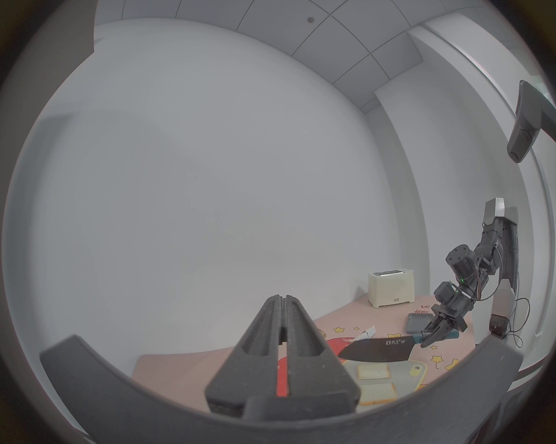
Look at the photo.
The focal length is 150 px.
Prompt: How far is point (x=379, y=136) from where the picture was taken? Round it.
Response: Around 164 centimeters

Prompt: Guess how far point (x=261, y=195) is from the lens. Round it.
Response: Around 56 centimeters

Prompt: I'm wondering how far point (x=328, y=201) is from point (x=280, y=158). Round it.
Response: Around 34 centimeters

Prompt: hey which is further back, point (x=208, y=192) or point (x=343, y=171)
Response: Point (x=343, y=171)

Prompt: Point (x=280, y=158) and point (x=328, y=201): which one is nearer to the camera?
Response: Point (x=280, y=158)

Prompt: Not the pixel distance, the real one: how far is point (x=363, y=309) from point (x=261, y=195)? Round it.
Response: Around 71 centimeters

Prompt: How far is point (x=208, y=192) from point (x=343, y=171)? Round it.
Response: Around 86 centimeters

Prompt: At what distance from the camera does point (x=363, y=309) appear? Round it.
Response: Around 61 centimeters

